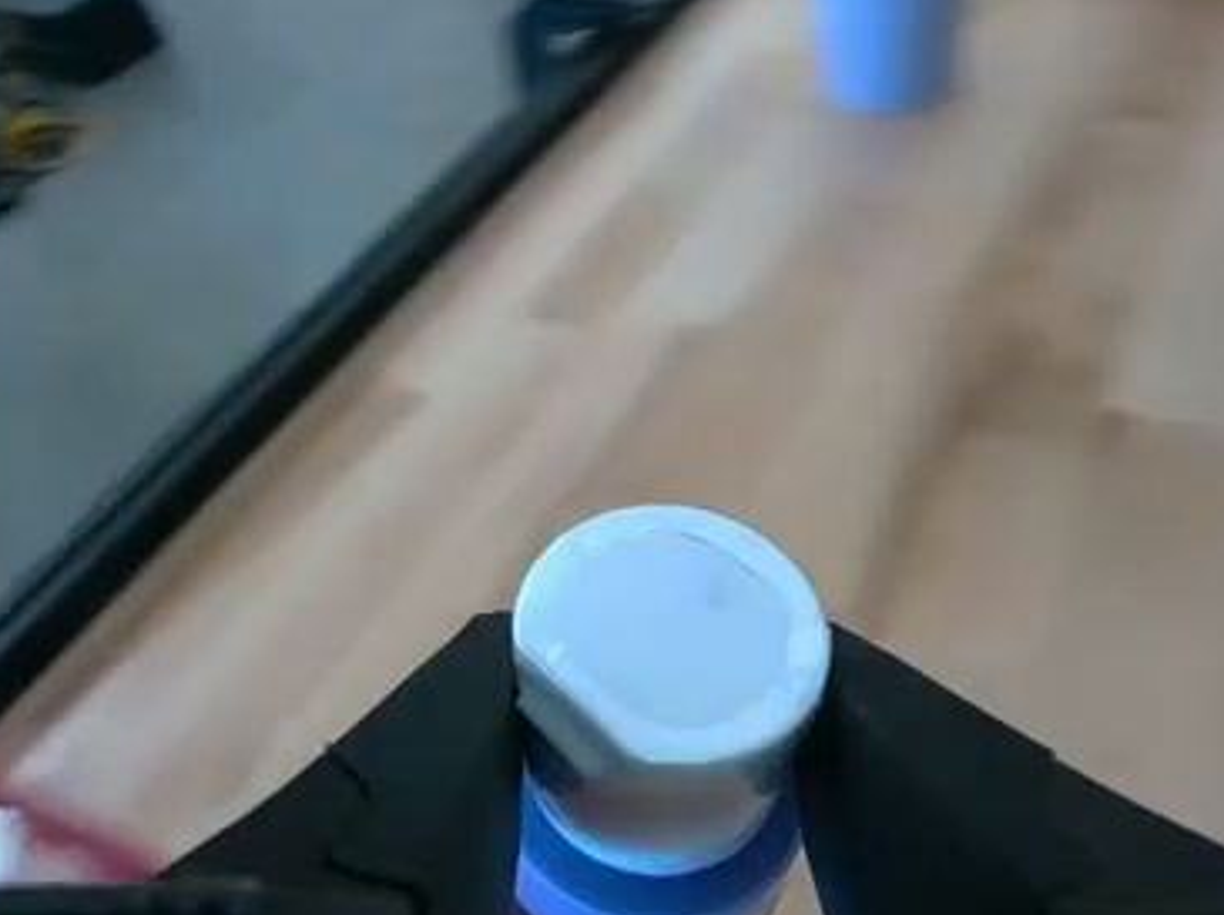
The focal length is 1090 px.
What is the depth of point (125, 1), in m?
2.939
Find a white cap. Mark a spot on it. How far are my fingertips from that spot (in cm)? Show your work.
Where the fingertips would meet: pixel (657, 665), depth ≈ 11.0 cm
White cap: pixel (669, 611), depth ≈ 9.3 cm
Forward = object depth - fingertip depth = 9.3 - 11.0 = -1.7 cm
Right of the fingertips ≈ 0.0 cm
Down from the fingertips ≈ -0.7 cm
Distance = sqrt(forward^2 + right^2 + down^2) = sqrt((-1.7)^2 + 0.0^2 + (-0.7)^2) = 1.8 cm
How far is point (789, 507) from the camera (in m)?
0.343
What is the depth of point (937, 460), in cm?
34.3
